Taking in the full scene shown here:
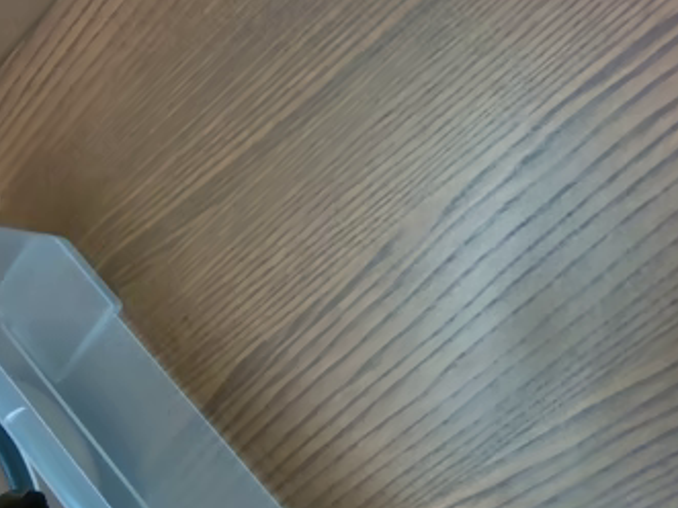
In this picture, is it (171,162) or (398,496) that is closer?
(398,496)

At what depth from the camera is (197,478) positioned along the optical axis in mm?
388

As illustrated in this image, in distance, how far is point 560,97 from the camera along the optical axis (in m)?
0.312

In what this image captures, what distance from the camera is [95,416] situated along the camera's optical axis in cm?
41.4

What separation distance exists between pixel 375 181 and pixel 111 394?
0.212m

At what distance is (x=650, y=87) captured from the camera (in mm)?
297

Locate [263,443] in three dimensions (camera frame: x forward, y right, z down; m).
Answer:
(0.372, -0.043, 0.107)

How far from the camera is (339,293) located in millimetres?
354

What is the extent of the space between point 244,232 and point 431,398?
0.449 feet

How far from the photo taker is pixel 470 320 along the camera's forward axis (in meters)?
0.328

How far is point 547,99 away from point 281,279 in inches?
6.49

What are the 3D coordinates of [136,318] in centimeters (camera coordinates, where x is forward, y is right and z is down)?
(40.3, -12.2, 3.9)

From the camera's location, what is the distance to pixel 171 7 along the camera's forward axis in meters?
0.390

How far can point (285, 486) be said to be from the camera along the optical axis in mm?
366

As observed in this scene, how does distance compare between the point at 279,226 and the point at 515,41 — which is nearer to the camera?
the point at 515,41

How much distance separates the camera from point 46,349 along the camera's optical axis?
0.416 meters

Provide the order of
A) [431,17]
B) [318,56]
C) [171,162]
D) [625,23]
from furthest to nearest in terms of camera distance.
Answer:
[171,162]
[318,56]
[431,17]
[625,23]

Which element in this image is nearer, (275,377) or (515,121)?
(515,121)

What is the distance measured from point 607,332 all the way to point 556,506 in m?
0.088

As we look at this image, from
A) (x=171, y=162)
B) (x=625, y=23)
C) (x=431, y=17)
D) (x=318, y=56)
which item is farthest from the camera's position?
(x=171, y=162)

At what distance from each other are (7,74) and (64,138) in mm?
63

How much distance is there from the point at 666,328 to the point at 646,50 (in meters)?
0.126

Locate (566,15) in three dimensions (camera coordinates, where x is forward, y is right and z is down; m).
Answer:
(0.310, 0.106, -0.111)
